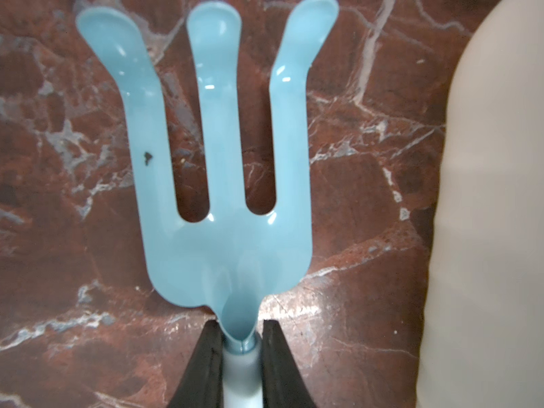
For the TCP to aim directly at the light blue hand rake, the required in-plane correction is 0 inches to the left and 1 inch up.
